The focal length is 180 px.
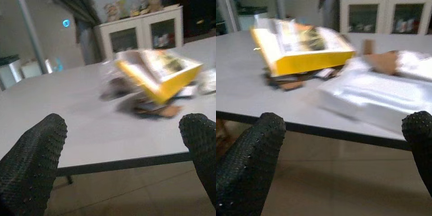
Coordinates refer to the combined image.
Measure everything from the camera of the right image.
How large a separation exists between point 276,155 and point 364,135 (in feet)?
0.47

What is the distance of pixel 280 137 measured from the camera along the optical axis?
9.3cm

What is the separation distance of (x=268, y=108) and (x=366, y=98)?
0.458 ft

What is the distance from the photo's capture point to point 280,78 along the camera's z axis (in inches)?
12.80

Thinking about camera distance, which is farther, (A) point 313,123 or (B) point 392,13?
(B) point 392,13

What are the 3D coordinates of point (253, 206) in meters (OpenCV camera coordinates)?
(-0.025, 0.035, 0.066)

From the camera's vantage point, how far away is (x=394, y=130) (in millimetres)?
209

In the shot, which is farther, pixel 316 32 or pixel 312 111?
pixel 316 32

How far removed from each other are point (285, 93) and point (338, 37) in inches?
6.45

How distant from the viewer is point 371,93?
0.737 feet

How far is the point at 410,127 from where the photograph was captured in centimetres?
9.2

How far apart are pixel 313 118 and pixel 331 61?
0.16m

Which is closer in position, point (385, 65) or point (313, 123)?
point (313, 123)

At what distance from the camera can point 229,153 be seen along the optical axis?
64 millimetres

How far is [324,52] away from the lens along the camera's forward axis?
0.33 metres

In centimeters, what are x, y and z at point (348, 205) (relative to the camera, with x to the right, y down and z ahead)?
(10.8, 43.5, 81.0)

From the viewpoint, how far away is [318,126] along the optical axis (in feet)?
0.74
